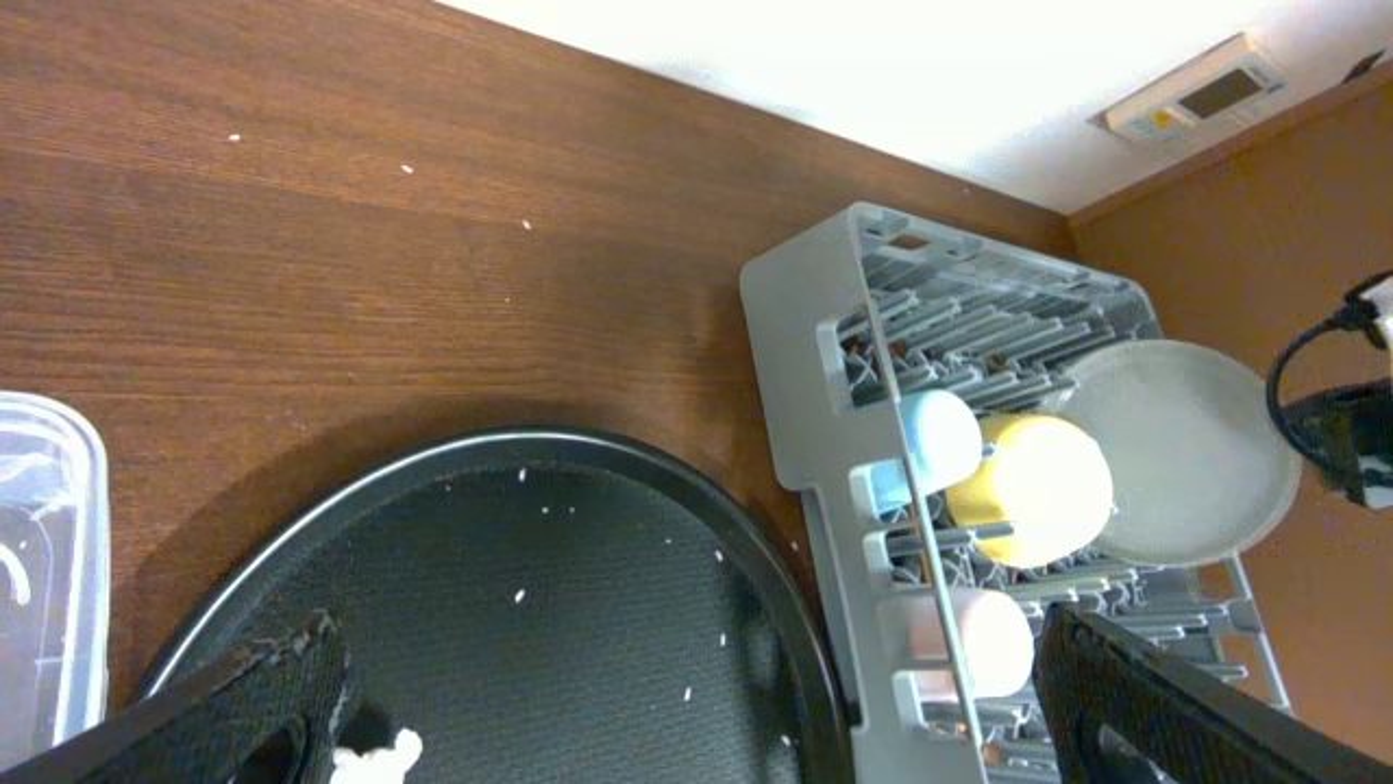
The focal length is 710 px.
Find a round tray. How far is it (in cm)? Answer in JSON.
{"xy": [558, 591], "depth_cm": 36.1}
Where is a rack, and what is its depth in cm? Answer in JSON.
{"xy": [902, 305], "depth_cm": 54.1}
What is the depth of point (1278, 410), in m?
0.485
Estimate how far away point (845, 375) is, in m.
0.451
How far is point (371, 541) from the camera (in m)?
0.315
